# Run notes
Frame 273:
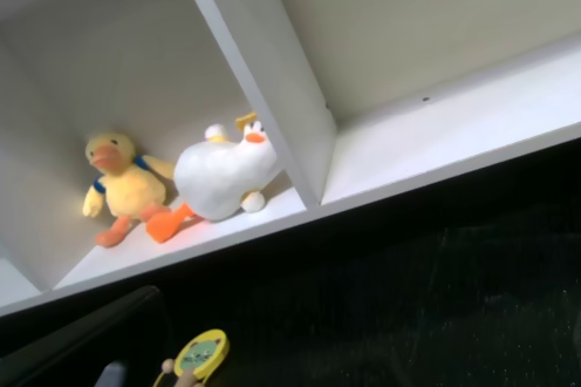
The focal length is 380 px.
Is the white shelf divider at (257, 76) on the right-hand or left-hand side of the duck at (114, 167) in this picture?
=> Right
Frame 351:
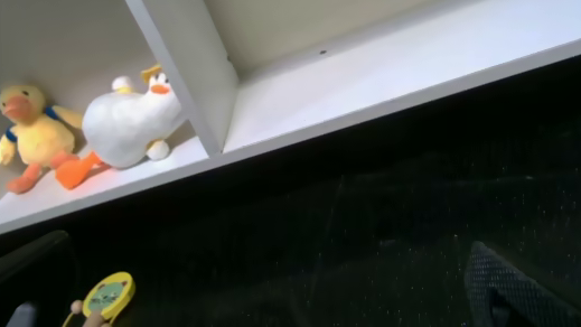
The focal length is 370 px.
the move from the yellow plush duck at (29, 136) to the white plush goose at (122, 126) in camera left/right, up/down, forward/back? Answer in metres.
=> 0.147 metres to the right, then 0.013 metres up, then 0.096 metres back
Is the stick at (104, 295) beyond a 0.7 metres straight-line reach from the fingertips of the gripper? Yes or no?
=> No
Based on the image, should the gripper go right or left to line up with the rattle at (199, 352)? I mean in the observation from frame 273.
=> Left
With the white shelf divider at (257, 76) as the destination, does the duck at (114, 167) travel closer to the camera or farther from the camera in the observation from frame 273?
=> Closer
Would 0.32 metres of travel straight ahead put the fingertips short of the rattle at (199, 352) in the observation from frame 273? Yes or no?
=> No
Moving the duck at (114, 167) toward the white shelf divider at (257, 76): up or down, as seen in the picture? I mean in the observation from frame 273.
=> Up
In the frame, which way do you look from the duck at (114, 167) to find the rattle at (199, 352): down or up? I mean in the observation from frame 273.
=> Down
